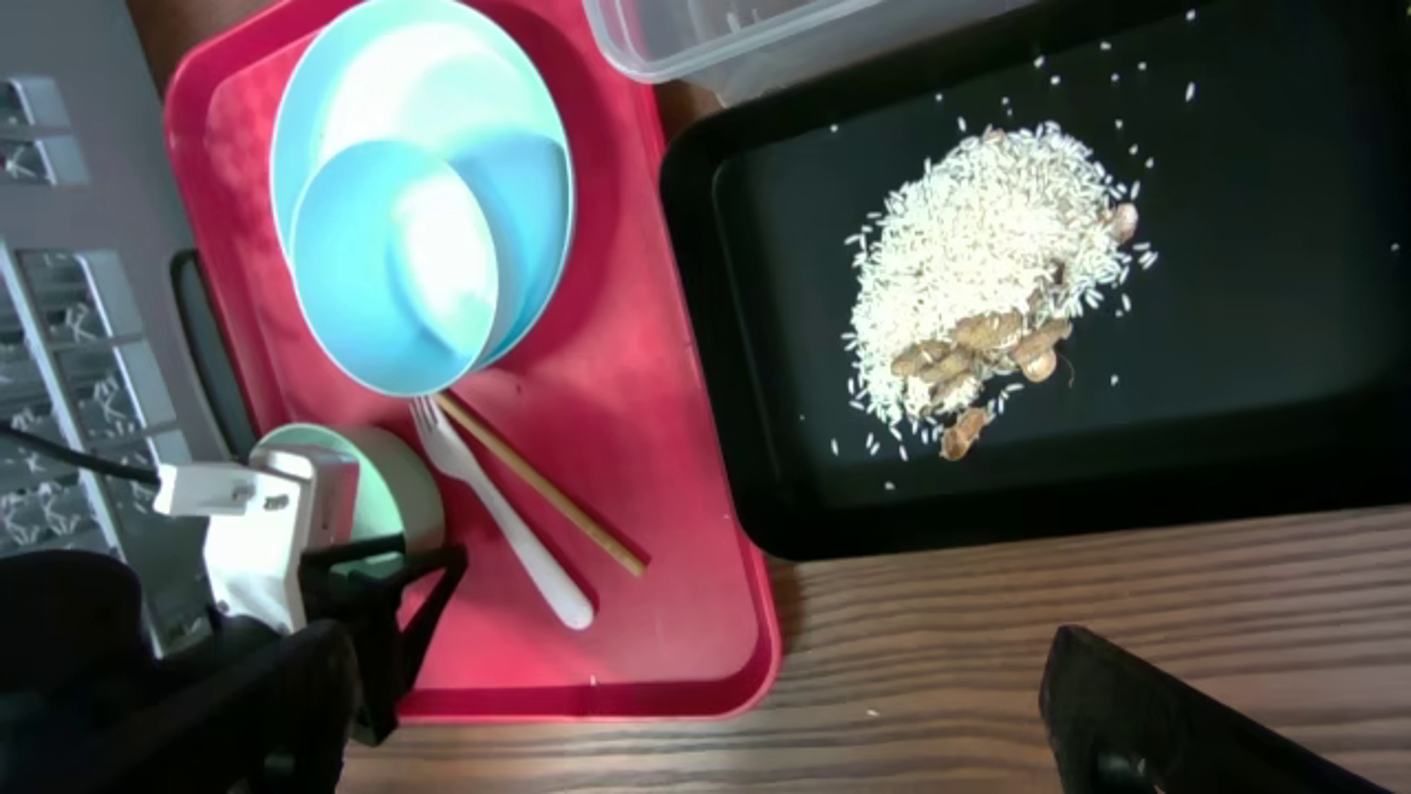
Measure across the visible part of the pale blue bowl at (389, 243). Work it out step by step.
Actual size ≈ 12.2 cm
Edge pixels: (370, 141), (420, 394)
Size in pixels = √((420 - 370)² + (394 - 141)²) = 258 px
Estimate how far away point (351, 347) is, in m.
0.363
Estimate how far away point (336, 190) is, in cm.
34.7
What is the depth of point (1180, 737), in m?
0.069
